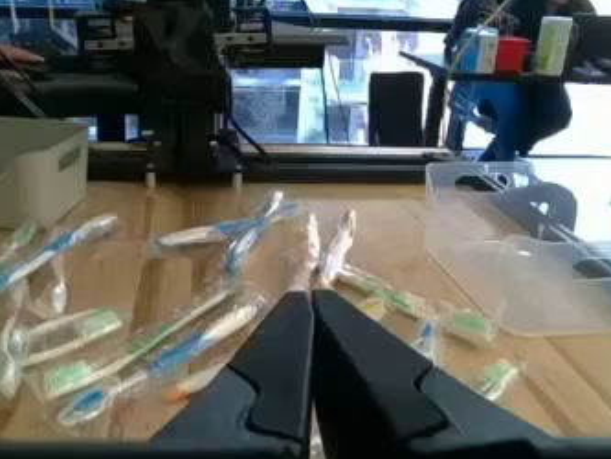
Q: When you look at this picture and think about how far things are from the camera, which would you say is nearer, pixel (210,122) or pixel (606,17)?
A: Pixel (210,122) is in front.
Q: Camera-to-pixel (107,265) range? Round it.
A: 0.52 m or so.
Q: Could you estimate how far pixel (243,426) is from the camera? Round it.
A: The depth is 0.06 m.
Q: Looking at this photo, is pixel (241,386) or pixel (443,19) farther from where the picture was taken?
A: Farther: pixel (443,19)
